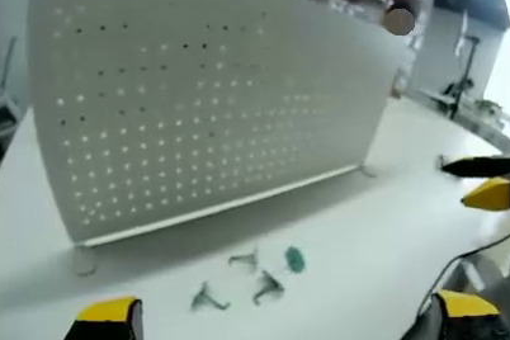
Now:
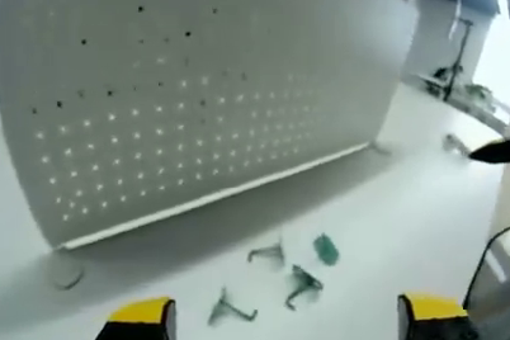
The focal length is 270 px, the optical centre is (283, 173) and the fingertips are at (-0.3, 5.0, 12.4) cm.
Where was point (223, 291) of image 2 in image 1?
[203, 285]
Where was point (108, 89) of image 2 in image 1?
[124, 110]
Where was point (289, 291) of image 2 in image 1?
[257, 290]
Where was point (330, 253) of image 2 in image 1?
[297, 262]
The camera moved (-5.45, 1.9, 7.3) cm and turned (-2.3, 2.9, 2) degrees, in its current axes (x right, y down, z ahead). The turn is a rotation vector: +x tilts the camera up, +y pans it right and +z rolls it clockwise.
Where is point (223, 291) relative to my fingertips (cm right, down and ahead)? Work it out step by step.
In image 1: (203, 285)
Lens distortion: too large to triangulate
Depth by eye ≈ 26.6 cm
Right of the camera ≈ -6.5 cm
Down from the camera ≈ 12.7 cm
From the fingertips = (right, down, depth) - fingertips = (-6.5, 12.7, 26.6) - (-0.3, 5.0, 12.4) = (-6.2, 7.7, 14.2) cm
Would the fingertips close on that exact spot? no
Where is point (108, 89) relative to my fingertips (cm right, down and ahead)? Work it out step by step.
In image 1: (124, 110)
Lens distortion: too large to triangulate
Depth by eye ≈ 20.2 cm
Right of the camera ≈ -16.2 cm
Down from the camera ≈ -7.7 cm
From the fingertips = (right, down, depth) - fingertips = (-16.2, -7.7, 20.2) - (-0.3, 5.0, 12.4) = (-15.9, -12.7, 7.8) cm
Would the fingertips close on that exact spot? no
